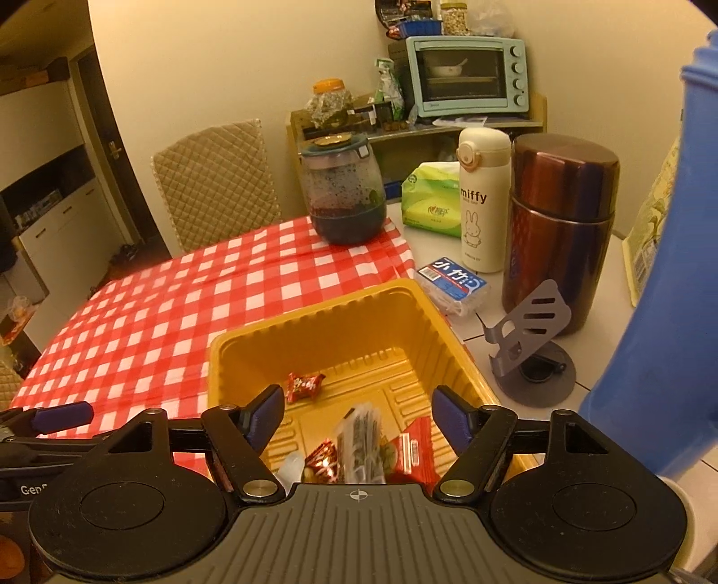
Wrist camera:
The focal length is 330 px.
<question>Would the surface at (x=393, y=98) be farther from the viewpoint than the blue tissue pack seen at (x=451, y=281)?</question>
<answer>yep</answer>
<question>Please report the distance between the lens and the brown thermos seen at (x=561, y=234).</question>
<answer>I'd estimate 0.25 m.</answer>
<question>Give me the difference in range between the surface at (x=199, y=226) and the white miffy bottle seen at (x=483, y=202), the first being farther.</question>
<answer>Looks like 0.75 m.</answer>
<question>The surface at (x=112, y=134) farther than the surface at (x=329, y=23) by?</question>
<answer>About 1.19 m further away.</answer>
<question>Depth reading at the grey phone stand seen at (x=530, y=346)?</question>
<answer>Around 0.25 m.</answer>
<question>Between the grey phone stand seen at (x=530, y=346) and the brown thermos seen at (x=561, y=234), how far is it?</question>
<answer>~0.10 m</answer>
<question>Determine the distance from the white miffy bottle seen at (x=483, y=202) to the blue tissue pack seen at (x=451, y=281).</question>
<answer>Around 0.10 m, point to point.</answer>
